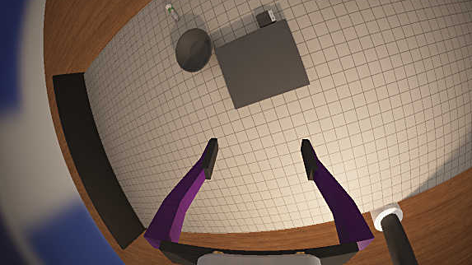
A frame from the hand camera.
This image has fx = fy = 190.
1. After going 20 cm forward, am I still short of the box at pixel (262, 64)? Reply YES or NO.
YES
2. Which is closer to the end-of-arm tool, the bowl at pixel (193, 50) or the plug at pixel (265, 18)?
plug
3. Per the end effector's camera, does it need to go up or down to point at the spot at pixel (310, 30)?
up
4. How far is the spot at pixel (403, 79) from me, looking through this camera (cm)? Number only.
36.2
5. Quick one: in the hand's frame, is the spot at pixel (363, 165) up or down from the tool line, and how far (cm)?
down 21.2
